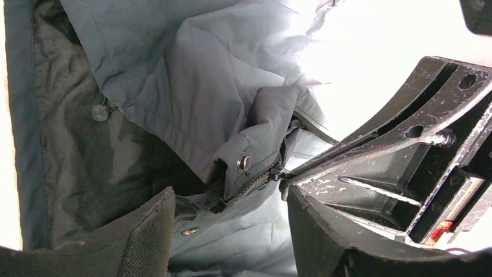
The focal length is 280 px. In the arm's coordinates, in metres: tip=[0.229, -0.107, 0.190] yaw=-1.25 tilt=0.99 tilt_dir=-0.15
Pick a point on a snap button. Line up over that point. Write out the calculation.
Snap button: at (245, 160)
Going straight down, the gripper lands at: (226, 190)
Gap right in the image: about 0.011 m
Gap up in the image: about 0.016 m
Image right, in the arm's axes = (cos(yaw), sin(yaw)) = (cos(-1.25), sin(-1.25)) = (0.315, -0.949)
Image up, in the arm's axes = (-sin(yaw), cos(yaw)) = (0.949, 0.315)
Move = gap right * image right + gap up * image up = 0.011 * (0.315, -0.949) + 0.016 * (0.949, 0.315) = (0.019, -0.005) m
New position = tip + move = (0.229, -0.107) + (0.019, -0.005) = (0.248, -0.112) m
Length of the move = sqrt(0.019^2 + (-0.005)^2) = 0.01965 m
Lined up already (within 0.02 m)? 0.01965 < 0.02, so yes
